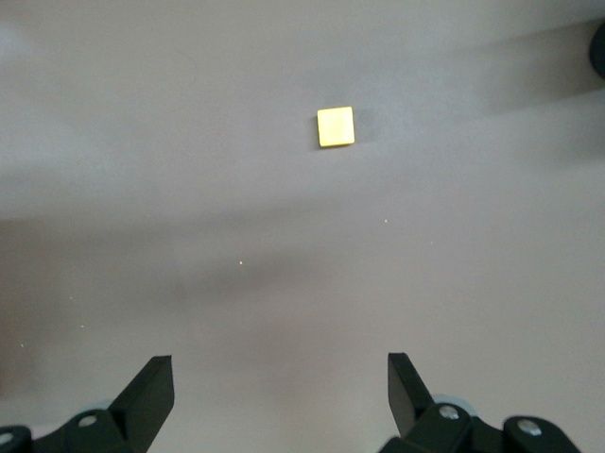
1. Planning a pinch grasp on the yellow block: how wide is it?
approximately 4.9cm
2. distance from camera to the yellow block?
approximately 52.5cm
